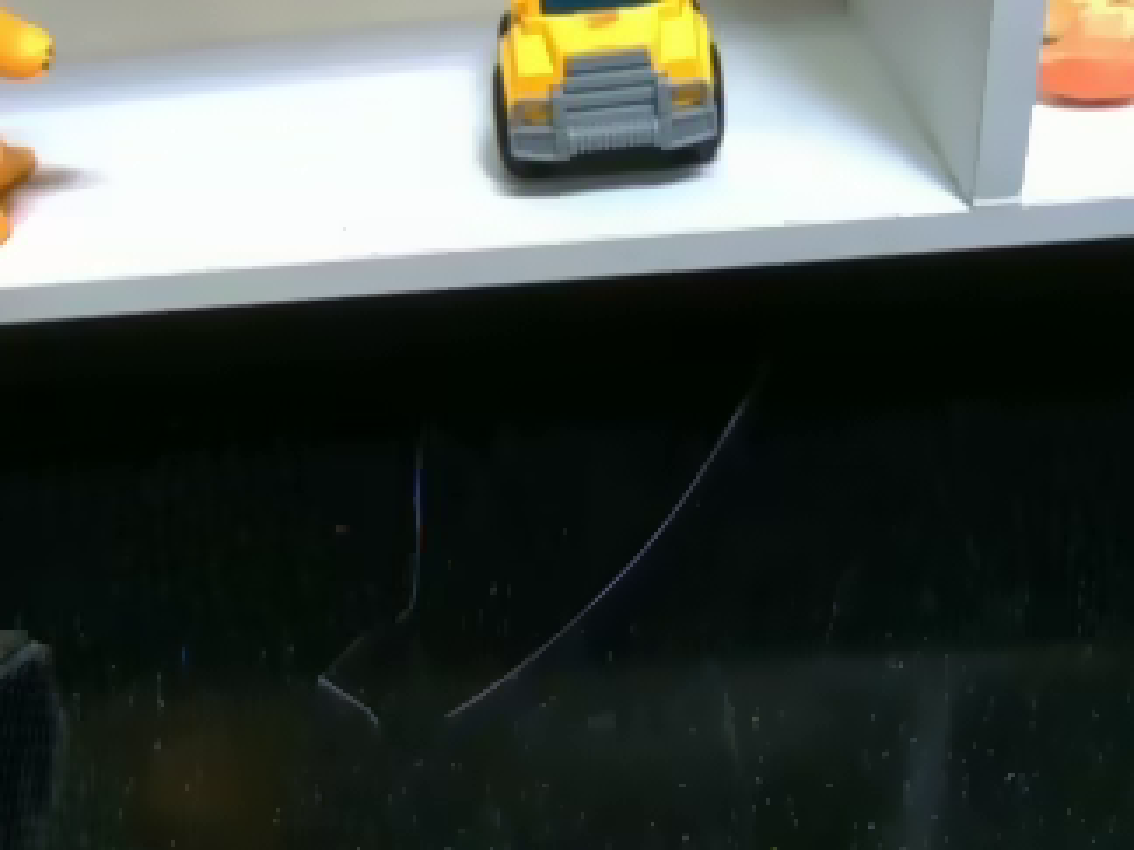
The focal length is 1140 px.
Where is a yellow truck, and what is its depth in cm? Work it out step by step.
Location: (610, 61)
Edge pixels: (503, 26), (698, 9)
Size in the image = sqrt((698 - 503)^2 + (26 - 9)^2) = 196 px
True size ≈ 5.3 cm
Depth = focal length * true size / size in the image = 1140 * 5.3 / 196 = 30.8 cm
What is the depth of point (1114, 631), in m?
0.295
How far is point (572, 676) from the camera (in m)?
0.300
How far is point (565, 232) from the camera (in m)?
0.304
